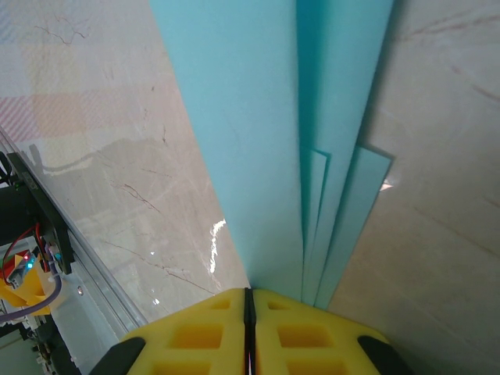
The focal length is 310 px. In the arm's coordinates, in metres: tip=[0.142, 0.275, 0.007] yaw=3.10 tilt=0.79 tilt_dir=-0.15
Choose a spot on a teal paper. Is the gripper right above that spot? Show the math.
Teal paper: at (369, 169)
Spot straight below the gripper: (256, 300)
Gap right in the image ≈ 0.029 m
Gap up in the image ≈ 0.049 m
Image right, in the arm's axes = (cos(yaw), sin(yaw)) = (cos(3.10), sin(3.10)) = (-0.999, 0.042)
Image up, in the arm's axes = (-sin(yaw), cos(yaw)) = (-0.042, -0.999)
Move = gap right · image right + gap up · image up = 0.029 · (-0.999, 0.042) + 0.049 · (-0.042, -0.999) = (-0.031, -0.048) m
Target = tip + move = (0.142, 0.275) + (-0.031, -0.048) = (0.111, 0.227) m
Length of the move = √((-0.031)² + (-0.048)²) = 0.057 m
Lined up (within 0.02 m)? 0.057 ≥ 0.02, so no
